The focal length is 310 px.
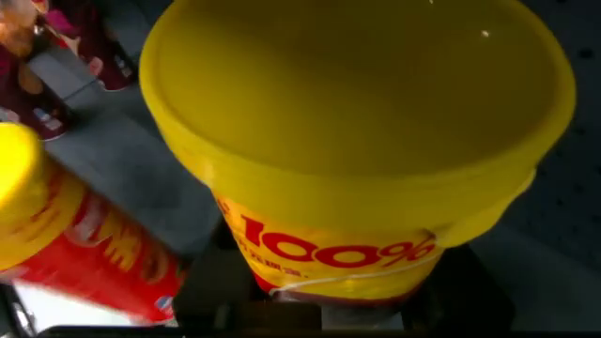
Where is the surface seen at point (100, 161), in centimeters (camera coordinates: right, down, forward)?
(-28.0, -1.1, 43.5)

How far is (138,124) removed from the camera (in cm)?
47.0

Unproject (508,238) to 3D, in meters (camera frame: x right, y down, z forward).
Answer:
(0.210, 0.069, 0.313)

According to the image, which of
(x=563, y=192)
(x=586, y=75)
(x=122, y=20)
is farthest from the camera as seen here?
(x=122, y=20)

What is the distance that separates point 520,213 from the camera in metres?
0.300

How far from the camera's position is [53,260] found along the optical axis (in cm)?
16.0

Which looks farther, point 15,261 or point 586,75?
point 586,75

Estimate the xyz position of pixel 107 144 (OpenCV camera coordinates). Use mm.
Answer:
(-280, -37, 453)

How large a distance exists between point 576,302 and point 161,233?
412mm

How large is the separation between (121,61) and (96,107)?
8.7 cm

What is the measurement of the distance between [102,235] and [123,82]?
0.415m

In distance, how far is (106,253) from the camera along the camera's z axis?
18.6 centimetres

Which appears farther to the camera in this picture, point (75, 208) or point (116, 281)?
point (116, 281)

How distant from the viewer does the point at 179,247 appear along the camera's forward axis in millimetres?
343

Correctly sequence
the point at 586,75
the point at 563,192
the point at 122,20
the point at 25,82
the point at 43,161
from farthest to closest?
the point at 122,20 → the point at 25,82 → the point at 563,192 → the point at 586,75 → the point at 43,161

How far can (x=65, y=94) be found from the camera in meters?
0.543

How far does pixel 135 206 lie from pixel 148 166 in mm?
61

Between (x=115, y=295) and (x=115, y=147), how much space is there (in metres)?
0.300

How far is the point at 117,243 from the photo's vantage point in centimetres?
19.4

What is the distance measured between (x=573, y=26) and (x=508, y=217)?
19.4 centimetres

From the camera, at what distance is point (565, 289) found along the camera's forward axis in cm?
28.1

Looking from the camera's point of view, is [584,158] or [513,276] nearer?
[584,158]

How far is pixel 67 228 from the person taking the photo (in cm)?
15.9
